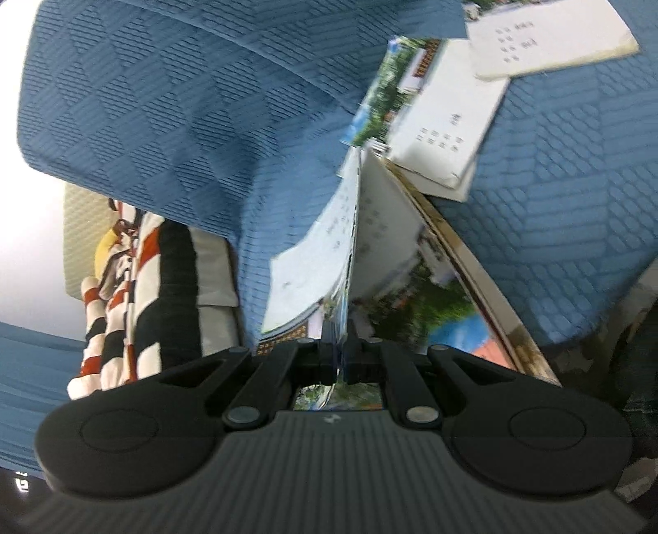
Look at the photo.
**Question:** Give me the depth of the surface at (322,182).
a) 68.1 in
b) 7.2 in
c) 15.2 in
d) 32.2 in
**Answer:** c) 15.2 in

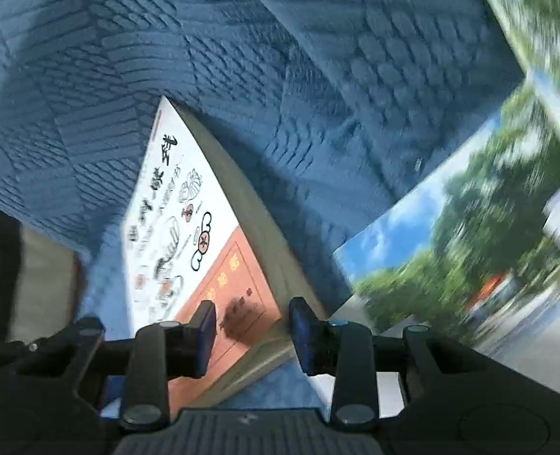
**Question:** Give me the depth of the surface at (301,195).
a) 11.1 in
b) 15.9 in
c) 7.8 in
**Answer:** c) 7.8 in

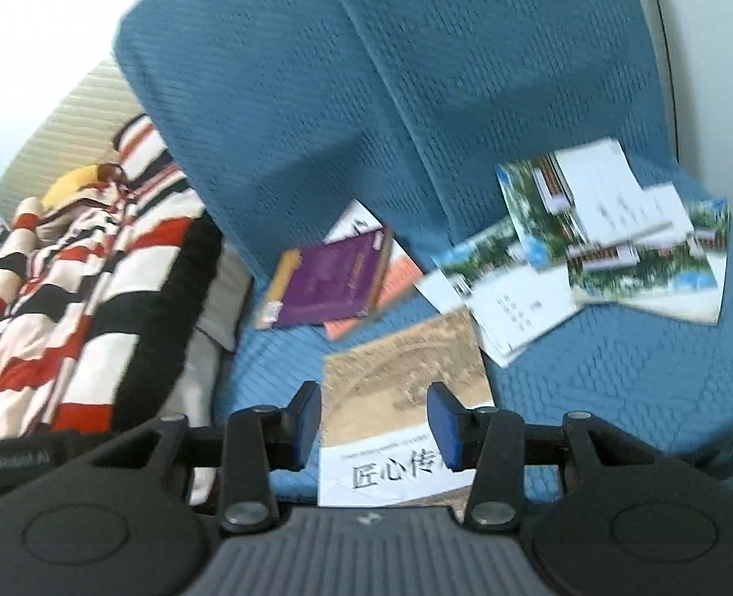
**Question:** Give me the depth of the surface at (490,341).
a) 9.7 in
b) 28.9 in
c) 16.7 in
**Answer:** c) 16.7 in

